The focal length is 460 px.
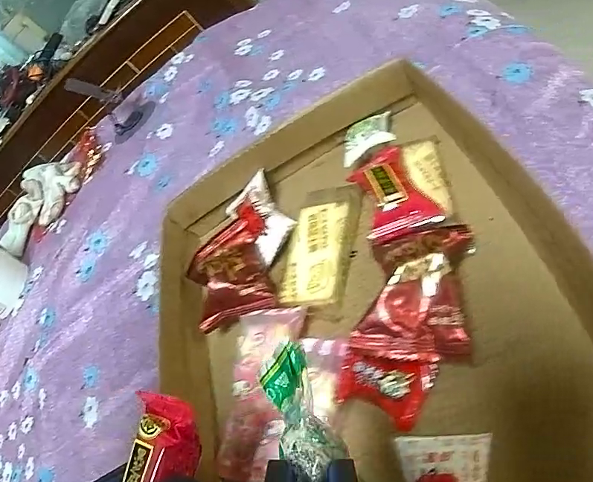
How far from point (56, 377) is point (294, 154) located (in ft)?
0.963

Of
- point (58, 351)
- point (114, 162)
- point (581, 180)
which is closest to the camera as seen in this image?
point (581, 180)

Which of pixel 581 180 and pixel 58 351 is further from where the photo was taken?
pixel 58 351

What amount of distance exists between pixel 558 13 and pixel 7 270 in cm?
188.5

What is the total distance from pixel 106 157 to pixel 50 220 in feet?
0.406

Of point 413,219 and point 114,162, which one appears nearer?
point 413,219

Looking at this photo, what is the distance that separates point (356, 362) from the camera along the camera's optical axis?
19.2 cm

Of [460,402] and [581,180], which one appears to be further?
[581,180]

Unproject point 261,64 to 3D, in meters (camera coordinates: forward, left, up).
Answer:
(0.496, 0.040, 0.204)

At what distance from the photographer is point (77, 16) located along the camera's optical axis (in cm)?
120.0

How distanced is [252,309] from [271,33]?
0.423 metres

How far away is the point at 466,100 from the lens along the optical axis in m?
0.279

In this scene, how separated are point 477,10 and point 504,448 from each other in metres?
0.343

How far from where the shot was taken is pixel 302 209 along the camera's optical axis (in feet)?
0.924

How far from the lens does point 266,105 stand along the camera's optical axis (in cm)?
41.4

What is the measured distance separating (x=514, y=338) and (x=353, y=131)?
16.5cm

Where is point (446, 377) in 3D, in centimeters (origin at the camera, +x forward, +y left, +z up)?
(18.3, -6.5, -5.7)

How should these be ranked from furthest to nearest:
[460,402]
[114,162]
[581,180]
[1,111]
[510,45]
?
[1,111] → [114,162] → [510,45] → [581,180] → [460,402]

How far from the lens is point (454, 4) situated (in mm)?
355

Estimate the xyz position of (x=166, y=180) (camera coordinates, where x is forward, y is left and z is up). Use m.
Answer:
(0.451, 0.130, 0.065)

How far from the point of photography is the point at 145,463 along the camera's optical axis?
0.455ft

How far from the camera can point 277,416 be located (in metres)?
0.198

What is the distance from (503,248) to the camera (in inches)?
8.12
